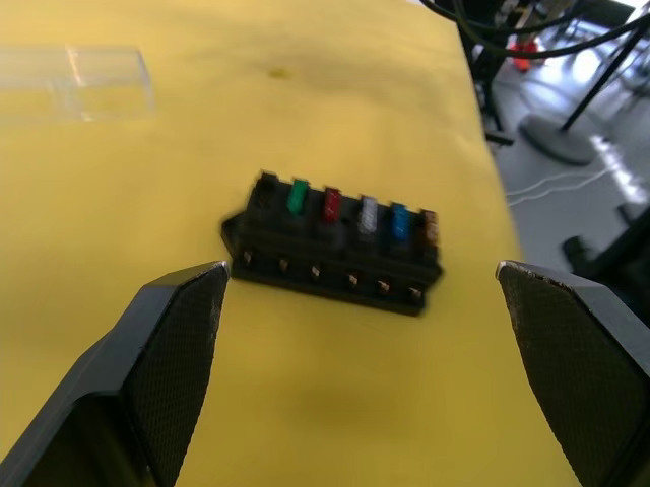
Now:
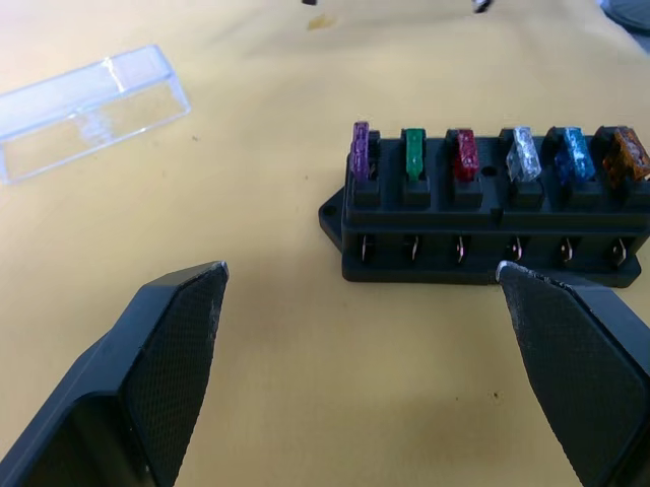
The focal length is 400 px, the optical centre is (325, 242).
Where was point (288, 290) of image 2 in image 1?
hidden
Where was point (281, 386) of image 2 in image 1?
hidden
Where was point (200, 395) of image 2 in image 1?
on the gripper
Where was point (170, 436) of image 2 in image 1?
on the gripper
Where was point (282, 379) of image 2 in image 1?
hidden
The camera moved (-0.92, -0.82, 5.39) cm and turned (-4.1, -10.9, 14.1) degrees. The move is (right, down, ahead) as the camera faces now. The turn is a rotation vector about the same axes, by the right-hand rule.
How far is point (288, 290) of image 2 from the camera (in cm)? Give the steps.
Match in image 1: hidden, so can't triangulate
Depth by eye ≈ 14.4 cm
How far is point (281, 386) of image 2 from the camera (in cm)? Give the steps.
Match in image 1: hidden, so can't triangulate
Depth by eye ≈ 12.3 cm
